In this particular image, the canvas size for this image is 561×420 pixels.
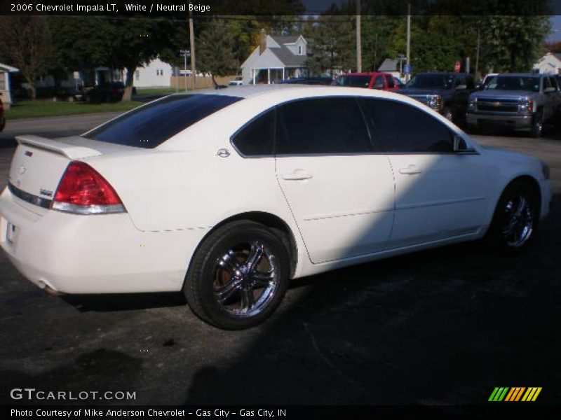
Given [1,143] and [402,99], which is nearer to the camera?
[402,99]

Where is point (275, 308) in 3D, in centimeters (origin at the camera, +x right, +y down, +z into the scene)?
(-3, 70, 473)

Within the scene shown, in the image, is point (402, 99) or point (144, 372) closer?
point (144, 372)

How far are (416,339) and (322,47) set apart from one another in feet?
232

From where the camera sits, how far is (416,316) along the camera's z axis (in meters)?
4.85

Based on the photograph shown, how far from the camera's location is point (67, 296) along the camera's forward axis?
460 cm

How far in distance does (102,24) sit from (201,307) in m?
46.3

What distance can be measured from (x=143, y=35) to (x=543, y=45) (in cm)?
3090

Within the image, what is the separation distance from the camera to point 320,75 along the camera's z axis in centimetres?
7331

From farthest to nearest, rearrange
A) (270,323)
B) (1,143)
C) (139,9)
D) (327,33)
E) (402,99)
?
1. (327,33)
2. (139,9)
3. (1,143)
4. (402,99)
5. (270,323)

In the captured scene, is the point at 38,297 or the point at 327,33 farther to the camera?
the point at 327,33

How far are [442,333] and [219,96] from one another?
7.62ft

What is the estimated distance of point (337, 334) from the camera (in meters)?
4.48

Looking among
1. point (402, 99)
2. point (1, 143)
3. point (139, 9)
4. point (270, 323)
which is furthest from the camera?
point (139, 9)

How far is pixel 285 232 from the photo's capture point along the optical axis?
4730 millimetres

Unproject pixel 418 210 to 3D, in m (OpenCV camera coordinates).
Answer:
(1.11, 0.00, 5.38)

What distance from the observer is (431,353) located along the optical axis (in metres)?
4.18

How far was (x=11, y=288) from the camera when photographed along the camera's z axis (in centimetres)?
552

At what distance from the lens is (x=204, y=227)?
4227mm

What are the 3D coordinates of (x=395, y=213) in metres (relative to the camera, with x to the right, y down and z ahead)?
(0.89, 0.03, 5.21)

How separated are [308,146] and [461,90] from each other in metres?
20.0

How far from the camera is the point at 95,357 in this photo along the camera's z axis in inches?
162

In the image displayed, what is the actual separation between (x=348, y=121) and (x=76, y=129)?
20429 millimetres
